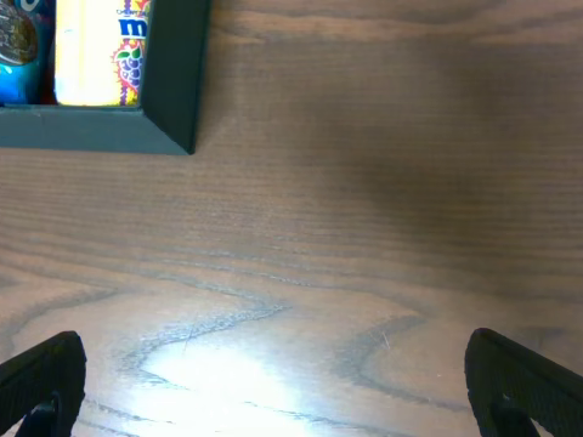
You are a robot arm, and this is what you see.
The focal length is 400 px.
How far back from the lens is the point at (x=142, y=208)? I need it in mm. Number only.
265
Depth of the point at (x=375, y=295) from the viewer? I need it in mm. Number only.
246
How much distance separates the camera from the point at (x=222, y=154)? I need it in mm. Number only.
266
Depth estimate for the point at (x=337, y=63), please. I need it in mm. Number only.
270
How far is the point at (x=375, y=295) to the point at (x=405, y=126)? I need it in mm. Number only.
110
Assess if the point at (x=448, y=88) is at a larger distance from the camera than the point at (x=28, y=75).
yes
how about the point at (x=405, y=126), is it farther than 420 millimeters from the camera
no
